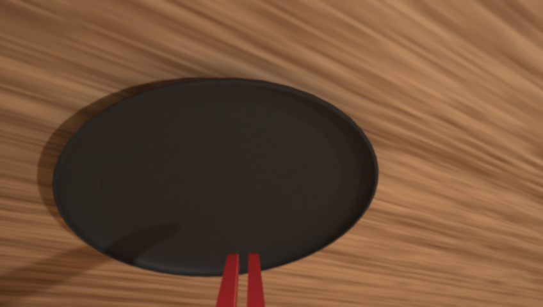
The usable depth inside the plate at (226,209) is 0.008 meters.
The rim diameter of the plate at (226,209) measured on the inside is 0.129 meters.
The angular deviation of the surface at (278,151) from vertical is 90°.
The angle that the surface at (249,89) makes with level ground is 21°.
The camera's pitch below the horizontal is 43°.
